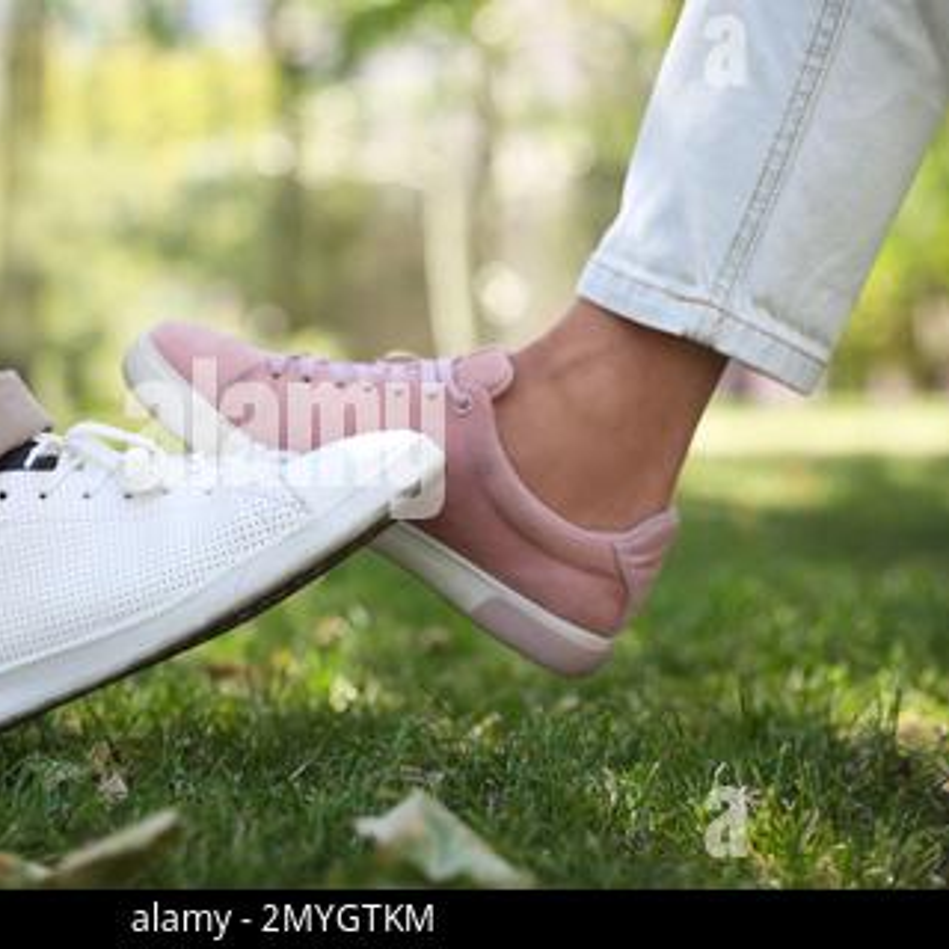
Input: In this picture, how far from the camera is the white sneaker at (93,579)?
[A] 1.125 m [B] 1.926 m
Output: [A]
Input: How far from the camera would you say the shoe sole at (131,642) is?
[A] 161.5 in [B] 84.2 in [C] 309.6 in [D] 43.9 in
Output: [D]
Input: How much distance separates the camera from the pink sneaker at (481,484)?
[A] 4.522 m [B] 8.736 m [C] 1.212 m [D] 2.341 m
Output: [C]
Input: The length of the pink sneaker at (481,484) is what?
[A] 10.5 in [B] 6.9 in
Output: [A]
